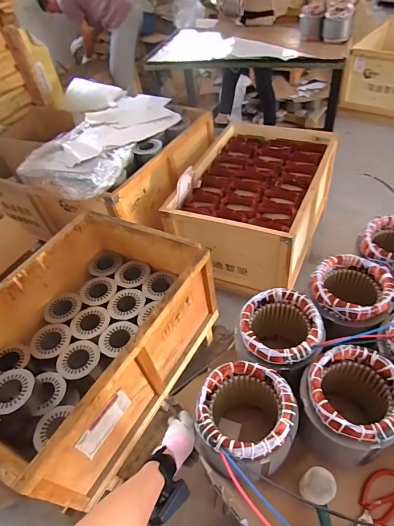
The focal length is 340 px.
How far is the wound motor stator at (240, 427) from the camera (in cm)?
55.0
